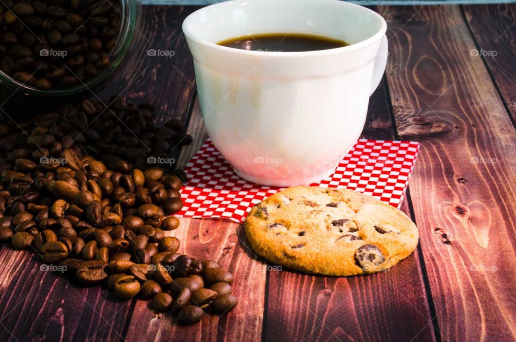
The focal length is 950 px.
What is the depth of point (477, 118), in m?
0.47
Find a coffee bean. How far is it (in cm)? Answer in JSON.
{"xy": [217, 276], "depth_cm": 33.7}
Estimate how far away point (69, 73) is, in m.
0.43
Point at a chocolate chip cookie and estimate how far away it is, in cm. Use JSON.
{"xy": [329, 232], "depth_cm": 35.3}
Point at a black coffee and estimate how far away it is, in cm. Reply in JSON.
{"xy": [282, 43], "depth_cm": 39.7}
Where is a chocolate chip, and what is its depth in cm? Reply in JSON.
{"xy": [368, 257], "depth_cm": 34.2}
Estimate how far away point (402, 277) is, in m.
0.34
